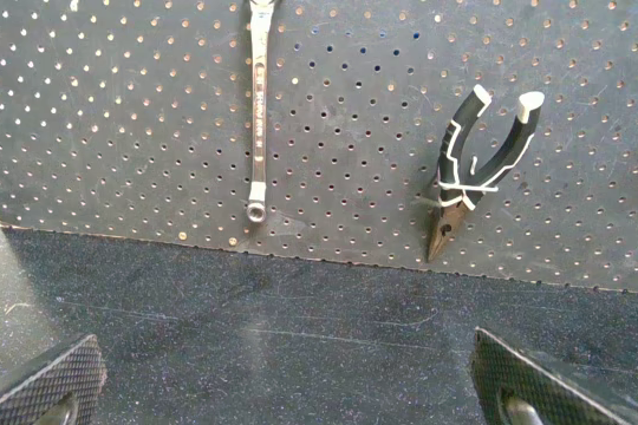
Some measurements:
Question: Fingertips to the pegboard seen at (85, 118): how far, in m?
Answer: 0.33 metres

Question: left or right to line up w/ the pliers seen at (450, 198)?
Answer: Right

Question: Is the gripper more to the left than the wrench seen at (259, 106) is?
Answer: Nope

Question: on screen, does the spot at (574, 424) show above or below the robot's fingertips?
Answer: Below

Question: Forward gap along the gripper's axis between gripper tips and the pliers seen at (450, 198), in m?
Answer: 0.22 metres

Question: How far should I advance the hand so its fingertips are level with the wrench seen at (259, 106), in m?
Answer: 0.25 metres

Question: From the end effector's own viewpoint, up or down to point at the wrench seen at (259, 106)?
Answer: Up

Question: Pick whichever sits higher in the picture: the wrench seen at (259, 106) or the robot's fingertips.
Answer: The wrench seen at (259, 106)

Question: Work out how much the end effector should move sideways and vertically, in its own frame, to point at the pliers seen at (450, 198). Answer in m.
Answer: Right by 0.13 metres / down by 0.05 metres

